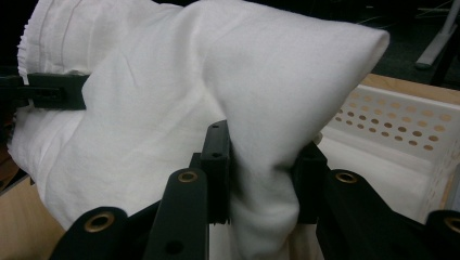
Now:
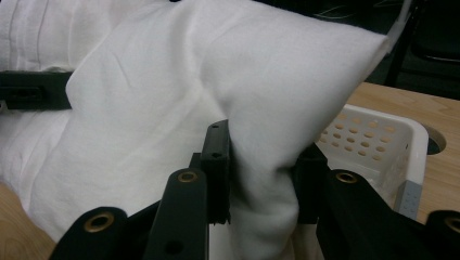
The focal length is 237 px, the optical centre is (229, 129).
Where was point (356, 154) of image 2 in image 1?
[406, 144]
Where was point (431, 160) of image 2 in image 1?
out of view
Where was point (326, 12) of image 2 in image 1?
[362, 22]
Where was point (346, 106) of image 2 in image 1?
[401, 96]
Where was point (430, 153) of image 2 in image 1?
out of view
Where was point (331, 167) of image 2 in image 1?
[379, 156]
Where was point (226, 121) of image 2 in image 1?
moved
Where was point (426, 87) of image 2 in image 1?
out of view
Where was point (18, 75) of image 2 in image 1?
moved
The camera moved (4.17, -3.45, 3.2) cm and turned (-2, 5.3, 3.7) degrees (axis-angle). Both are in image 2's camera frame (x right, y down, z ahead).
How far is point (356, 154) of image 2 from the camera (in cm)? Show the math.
Match in image 1: (406, 144)
Lens distortion: small
Corrected for the turn = (406, 144) rotated by (2, -5.3, -3.7) degrees = (374, 125)
Disparity in y = 125 - 154 = -29 px
Pixels from centre = 125 - 129 = -4 px
Depth = (focal length · move down - pixels from centre · move ahead) / disparity = (237 · (-3.45) - (-4) · 3.2) / (-29) = (-817.65 - (-12.8)) / (-29) = -804.85 / (-29) = 27.8 cm
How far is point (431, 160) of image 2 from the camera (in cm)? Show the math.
Match in image 1: out of view, so can't triangulate
Estimated depth ≈ 26.7 cm
